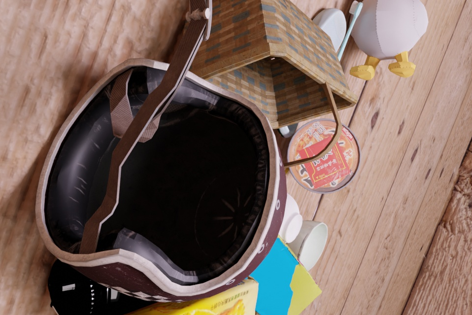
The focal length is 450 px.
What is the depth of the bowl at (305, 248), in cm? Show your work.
Edges: (325, 224), (299, 262)
Real size ≈ 10.1 cm
Apparent size = √((325 − 299)² + (262 − 224)²) = 46 px
Depth = focal length × real size ÷ apparent size = 450 × 10.1 ÷ 46 = 98.8 cm
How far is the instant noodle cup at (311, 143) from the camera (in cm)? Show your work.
Edges: (323, 118), (323, 193)
Real size ≈ 13.3 cm
Apparent size = 193 − 118 = 75 px
Depth = focal length × real size ÷ apparent size = 450 × 13.3 ÷ 75 = 79.8 cm
